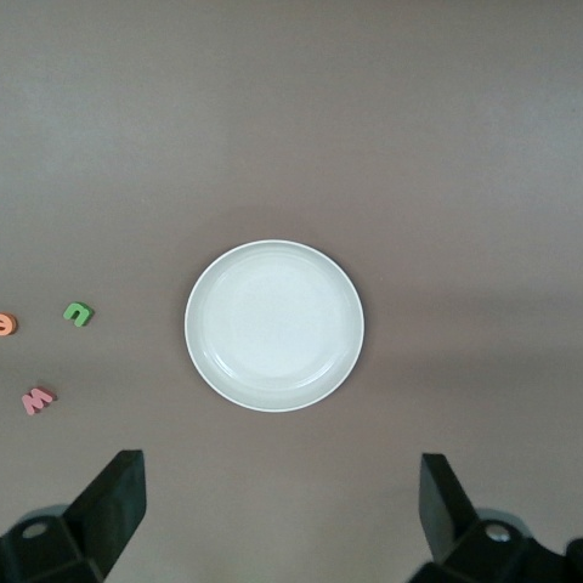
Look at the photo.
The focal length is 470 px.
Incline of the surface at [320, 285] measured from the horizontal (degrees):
19
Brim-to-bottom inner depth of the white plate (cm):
2
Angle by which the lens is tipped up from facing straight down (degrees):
11
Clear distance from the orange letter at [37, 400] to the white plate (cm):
18
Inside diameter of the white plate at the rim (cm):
19
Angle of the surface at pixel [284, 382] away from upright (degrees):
76
